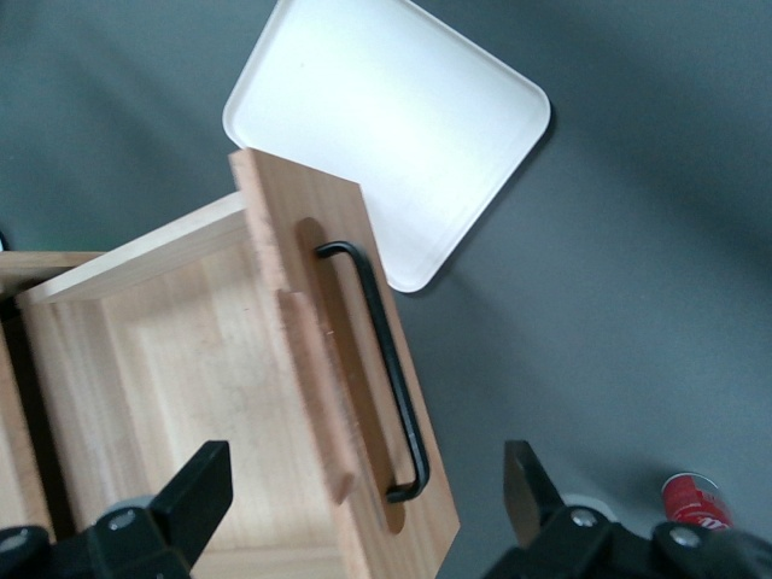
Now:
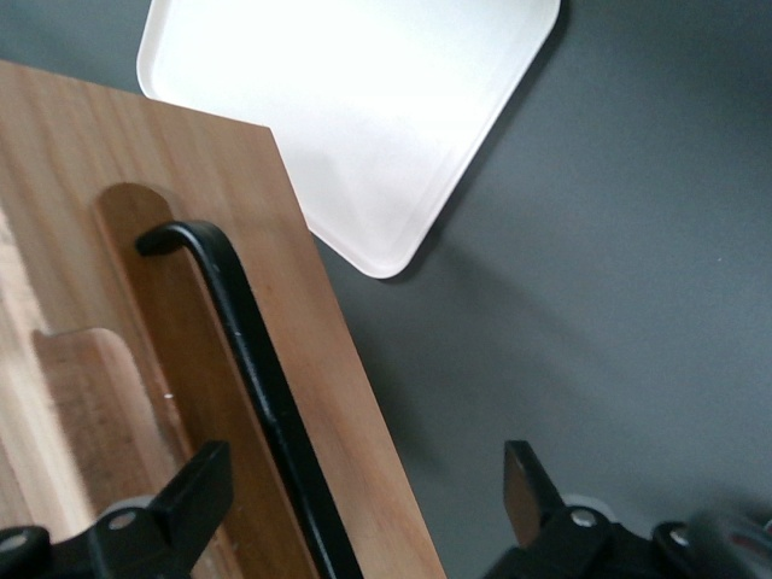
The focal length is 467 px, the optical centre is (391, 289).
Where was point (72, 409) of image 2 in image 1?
[291, 331]
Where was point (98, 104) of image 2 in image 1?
[295, 173]
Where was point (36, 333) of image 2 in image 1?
[279, 291]
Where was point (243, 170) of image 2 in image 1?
[349, 212]
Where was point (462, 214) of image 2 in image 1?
[470, 251]
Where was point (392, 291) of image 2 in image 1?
[412, 302]
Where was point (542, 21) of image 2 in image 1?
[537, 126]
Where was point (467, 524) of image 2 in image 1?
[453, 488]
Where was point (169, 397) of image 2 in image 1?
[330, 333]
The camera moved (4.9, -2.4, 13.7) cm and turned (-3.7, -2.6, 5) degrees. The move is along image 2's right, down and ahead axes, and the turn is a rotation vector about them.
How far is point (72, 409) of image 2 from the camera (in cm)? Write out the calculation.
In image 1: (291, 331)
Lens distortion: small
With the camera's turn undone = (291, 331) rotated by (3.7, 2.6, -5) degrees = (316, 308)
Disparity in x = 316 − 72 = 244 px
Pixels from centre = 316 − 391 = -75 px
Depth = (focal length × move right − pixels from centre × move ahead) ÷ disparity = (467 × 4.9 − (-75) × 13.7) ÷ 244 = (2288.3 − (-1027.5)) ÷ 244 = 3315.8 ÷ 244 = 13.6 cm
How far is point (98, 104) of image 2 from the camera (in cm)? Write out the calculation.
In image 1: (295, 173)
Lens distortion: small
With the camera's turn undone = (295, 173) rotated by (3.7, 2.6, -5) degrees = (304, 150)
Disparity in x = 304 − 98 = 206 px
Pixels from centre = 304 − 391 = -87 px
Depth = (focal length × move right − pixels from centre × move ahead) ÷ disparity = (467 × 4.9 − (-87) × 13.7) ÷ 206 = (2288.3 − (-1191.9)) ÷ 206 = 3480.2 ÷ 206 = 16.9 cm
